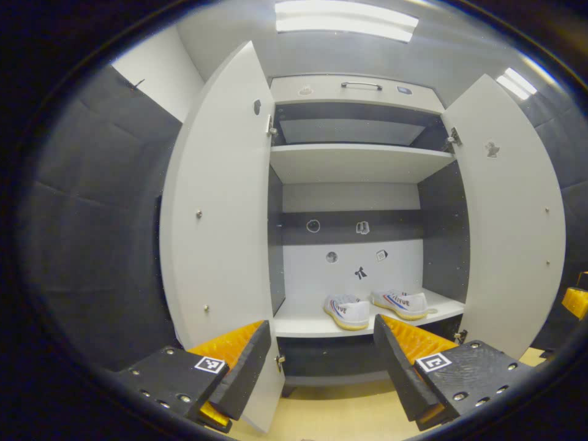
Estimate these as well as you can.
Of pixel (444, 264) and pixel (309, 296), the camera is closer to pixel (444, 264).
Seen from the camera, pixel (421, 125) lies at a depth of 41.1 cm.
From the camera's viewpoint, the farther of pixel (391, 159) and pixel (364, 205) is pixel (364, 205).
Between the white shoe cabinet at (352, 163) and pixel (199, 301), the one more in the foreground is pixel (199, 301).
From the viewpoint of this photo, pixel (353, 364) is 46.8 cm away.
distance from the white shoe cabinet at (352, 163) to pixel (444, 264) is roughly 41.5 cm
